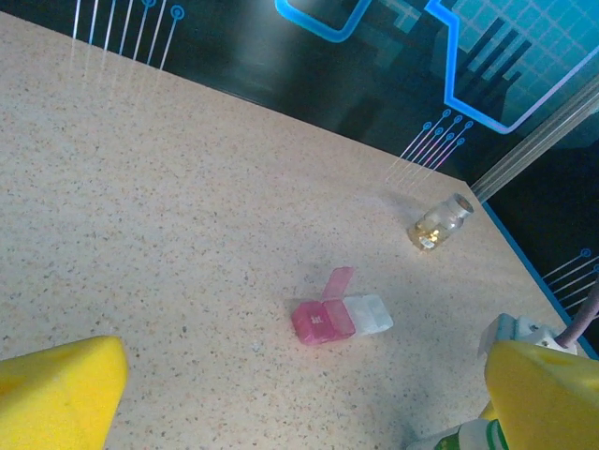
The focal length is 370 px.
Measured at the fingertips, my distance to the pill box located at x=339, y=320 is 27.8 cm.
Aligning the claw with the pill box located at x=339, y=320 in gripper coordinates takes 3.4 cm to the right and 17.6 cm down.
